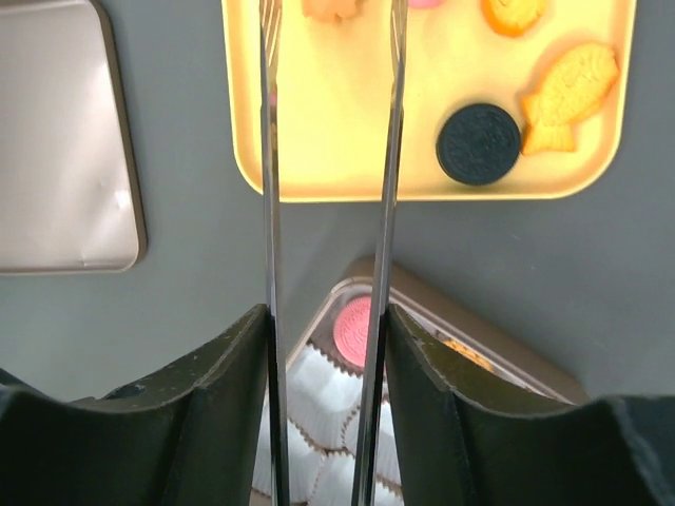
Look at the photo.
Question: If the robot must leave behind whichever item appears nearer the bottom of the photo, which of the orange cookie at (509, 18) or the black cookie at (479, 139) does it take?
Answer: the orange cookie

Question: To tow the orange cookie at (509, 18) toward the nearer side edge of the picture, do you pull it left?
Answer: no

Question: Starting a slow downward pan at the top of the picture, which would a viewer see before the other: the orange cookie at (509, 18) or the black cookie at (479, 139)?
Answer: the orange cookie

